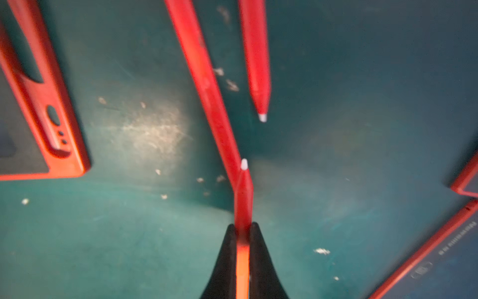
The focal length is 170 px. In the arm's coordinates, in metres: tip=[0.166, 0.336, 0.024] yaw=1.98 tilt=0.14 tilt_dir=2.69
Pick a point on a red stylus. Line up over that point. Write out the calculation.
Red stylus: at (243, 196)
Going straight down, the gripper lands at: (240, 235)
Error right in the image ≈ 0.002 m
Error up in the image ≈ 0.024 m
Image right, in the arm's axes = (cos(yaw), sin(yaw)) = (cos(1.98), sin(1.98)) = (-0.398, 0.917)
Image up, in the arm's axes = (-sin(yaw), cos(yaw)) = (-0.917, -0.398)
Move = error right × image right + error up × image up = 0.002 × (-0.398, 0.917) + 0.024 × (-0.917, -0.398) = (-0.023, -0.008) m
New position = tip + move = (0.166, 0.336) + (-0.023, -0.008) = (0.143, 0.328) m
Distance to move = √((-0.023)² + (-0.008)²) = 0.024 m
Lined up to begin with (within 0.02 m)? 0.024 ≥ 0.02, so no
